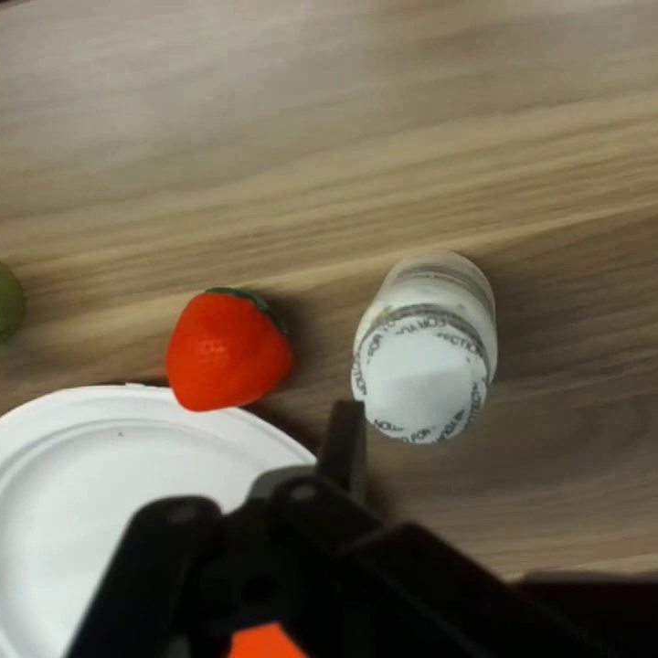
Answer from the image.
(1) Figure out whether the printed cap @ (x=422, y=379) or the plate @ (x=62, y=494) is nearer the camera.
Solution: printed cap
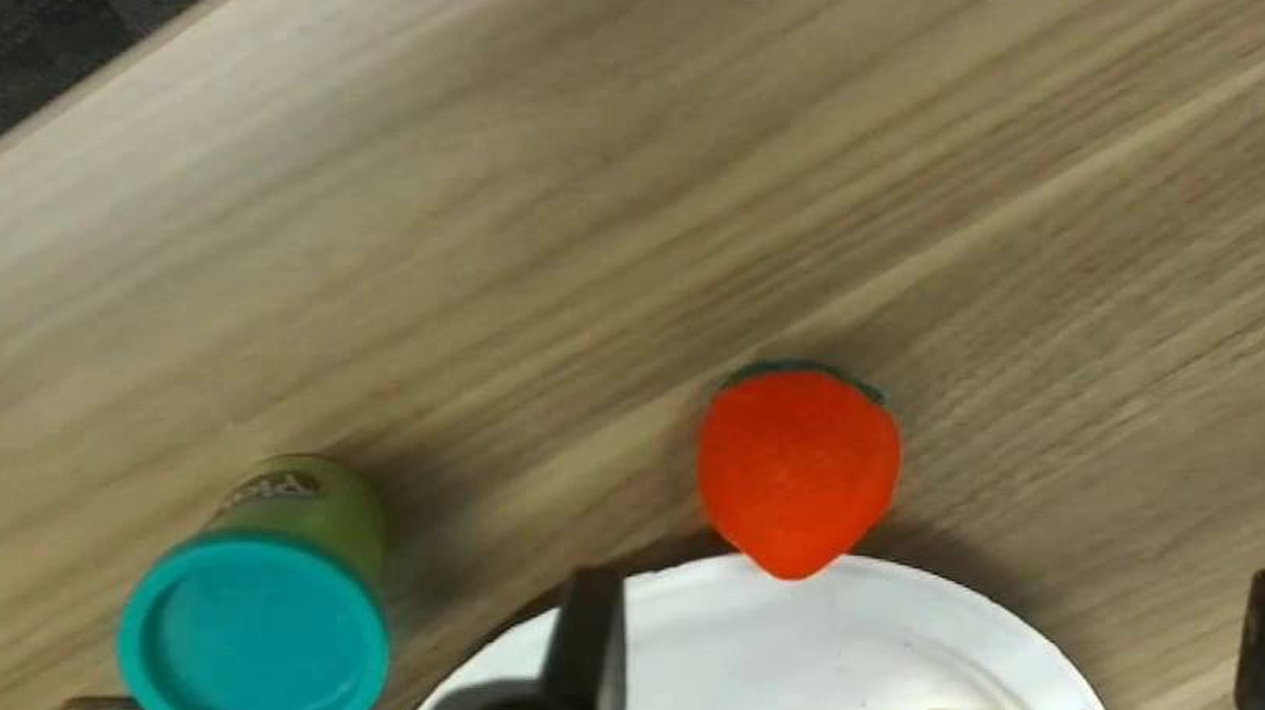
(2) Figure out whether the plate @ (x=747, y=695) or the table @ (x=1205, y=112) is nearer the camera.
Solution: table
